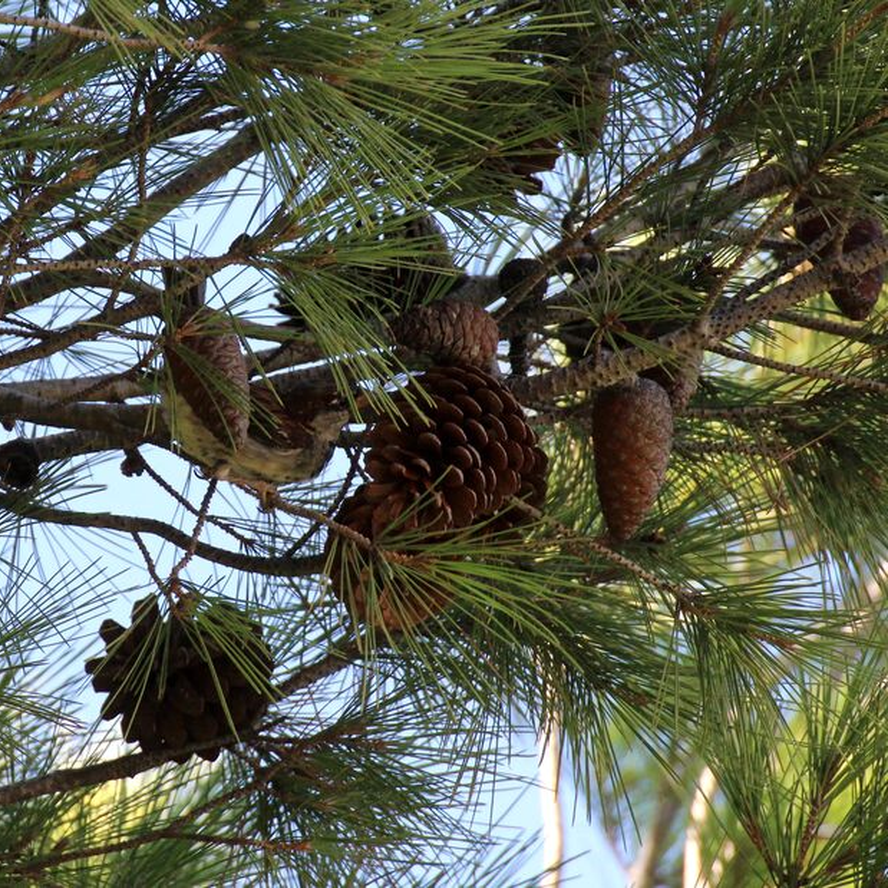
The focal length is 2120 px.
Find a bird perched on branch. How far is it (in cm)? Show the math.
Location: (240, 406)
Opposite edges: (165, 271), (314, 475)
Size in pixels = sqrt((314 - 165)^2 + (475 - 271)^2) = 253 px
Physical size: about 11.7 cm
Depth = focal length * physical size / size in pixels = 2120 * 11.7 / 253 = 98.0 cm
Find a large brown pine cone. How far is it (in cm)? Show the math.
Location: (432, 489)
Opposite edges: (352, 610), (504, 386)
Size in pixels = sqrt((504 - 352)^2 + (610 - 386)^2) = 271 px
Physical size: about 12.7 cm
Depth = focal length * physical size / size in pixels = 2120 * 12.7 / 271 = 99.4 cm
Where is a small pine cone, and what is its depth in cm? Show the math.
Location: (181, 677)
Opposite edges: (86, 670), (268, 680)
Size in pixels = sqrt((268 - 86)^2 + (680 - 670)^2) = 182 px
Physical size: about 9.7 cm
Depth = focal length * physical size / size in pixels = 2120 * 9.7 / 182 = 113.0 cm
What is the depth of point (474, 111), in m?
1.048
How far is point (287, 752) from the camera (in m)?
1.171
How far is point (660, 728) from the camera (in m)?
1.112
